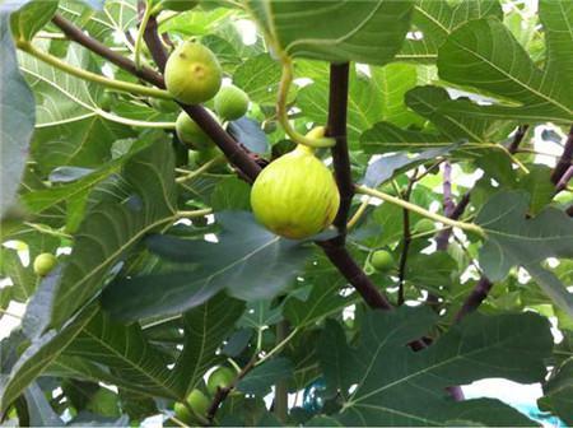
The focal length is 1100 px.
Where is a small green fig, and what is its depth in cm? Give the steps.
Position in the image: (296, 195)
Edge pixels: (279, 233), (313, 153)
Size in pixels = sqrt((313 - 279)^2 + (233 - 153)^2) = 87 px
Actual size ≈ 4.5 cm
Distance = focal length * actual size / size in pixels = 1100 * 4.5 / 87 = 56.9 cm
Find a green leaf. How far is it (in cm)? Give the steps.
Position in the image: (210, 270)
Edge pixels: (103, 301), (304, 245)
Size in pixels = sqrt((304 - 103)^2 + (301 - 245)^2) = 209 px
Actual size ≈ 12.3 cm
Distance = focal length * actual size / size in pixels = 1100 * 12.3 / 209 = 64.7 cm
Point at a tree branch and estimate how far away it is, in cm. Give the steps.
Position in the image: (340, 143)
Edge pixels: (338, 64), (343, 243)
Size in pixels = sqrt((343 - 338)^2 + (243 - 64)^2) = 179 px
Actual size ≈ 9.4 cm
Distance = focal length * actual size / size in pixels = 1100 * 9.4 / 179 = 57.8 cm
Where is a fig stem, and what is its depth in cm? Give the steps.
Position in the image: (93, 75)
Edge pixels: (17, 45), (172, 98)
Size in pixels = sqrt((172 - 17)^2 + (98 - 45)^2) = 164 px
Actual size ≈ 9.3 cm
Distance = focal length * actual size / size in pixels = 1100 * 9.3 / 164 = 62.4 cm
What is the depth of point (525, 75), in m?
0.679
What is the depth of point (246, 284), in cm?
61.8
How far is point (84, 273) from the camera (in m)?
0.595
